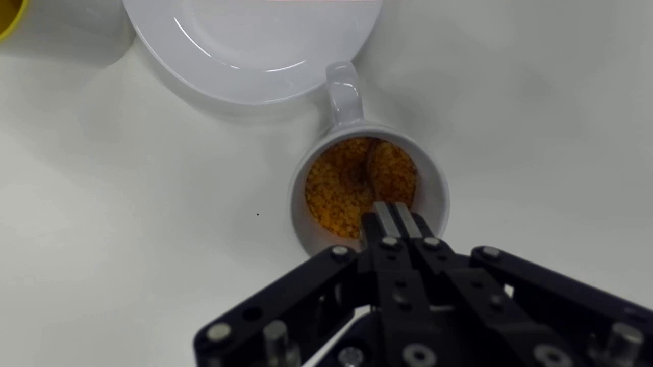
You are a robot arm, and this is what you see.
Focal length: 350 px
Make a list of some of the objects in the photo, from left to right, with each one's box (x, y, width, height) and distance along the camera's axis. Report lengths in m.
white mug: [0, 0, 135, 66], 0.245 m
white plate: [124, 0, 258, 105], 0.269 m

